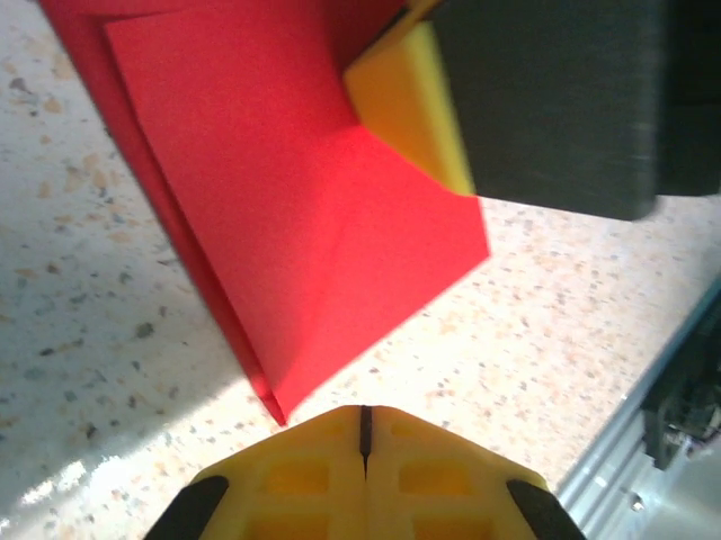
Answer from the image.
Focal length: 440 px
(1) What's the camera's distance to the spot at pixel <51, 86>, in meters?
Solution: 0.076
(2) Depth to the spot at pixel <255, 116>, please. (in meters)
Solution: 0.097
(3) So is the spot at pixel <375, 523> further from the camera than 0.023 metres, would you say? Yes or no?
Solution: yes
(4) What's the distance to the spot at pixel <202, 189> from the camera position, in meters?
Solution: 0.093
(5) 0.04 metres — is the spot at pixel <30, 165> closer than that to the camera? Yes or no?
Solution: no
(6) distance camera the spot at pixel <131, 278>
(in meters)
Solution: 0.089
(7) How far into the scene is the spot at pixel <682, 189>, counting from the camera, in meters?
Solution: 0.085
